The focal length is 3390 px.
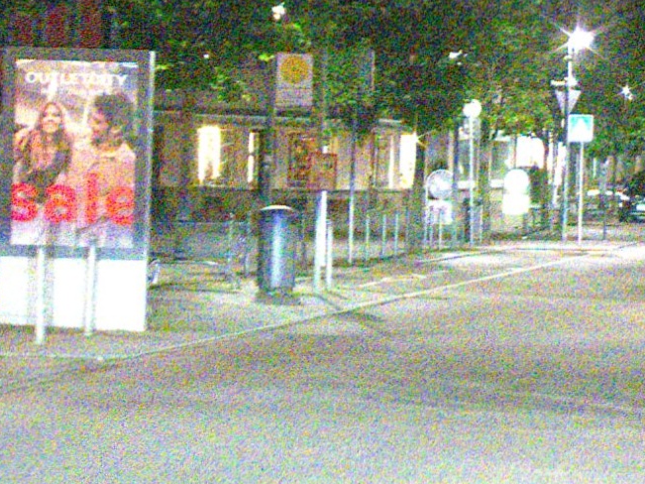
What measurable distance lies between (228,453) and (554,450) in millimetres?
1950

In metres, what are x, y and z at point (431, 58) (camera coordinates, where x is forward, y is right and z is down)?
(63.77, 2.05, -3.43)

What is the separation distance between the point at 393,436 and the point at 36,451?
2439 mm

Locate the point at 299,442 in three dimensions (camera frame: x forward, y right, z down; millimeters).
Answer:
(19573, -132, 1147)

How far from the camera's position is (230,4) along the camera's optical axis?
44.1 m

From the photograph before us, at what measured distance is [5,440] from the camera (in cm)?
1944

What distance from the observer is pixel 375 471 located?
58.2 feet

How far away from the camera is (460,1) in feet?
222

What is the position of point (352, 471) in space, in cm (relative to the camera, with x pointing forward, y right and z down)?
(1775, 16, 119)

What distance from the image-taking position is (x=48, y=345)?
2889 centimetres

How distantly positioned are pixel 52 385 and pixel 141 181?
7252 mm

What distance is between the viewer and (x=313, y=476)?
17.4 m

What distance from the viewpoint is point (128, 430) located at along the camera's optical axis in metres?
20.4

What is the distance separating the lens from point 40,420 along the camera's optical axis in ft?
69.3

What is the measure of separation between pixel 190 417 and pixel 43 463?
3.58 m

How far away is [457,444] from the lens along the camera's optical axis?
19.6 meters
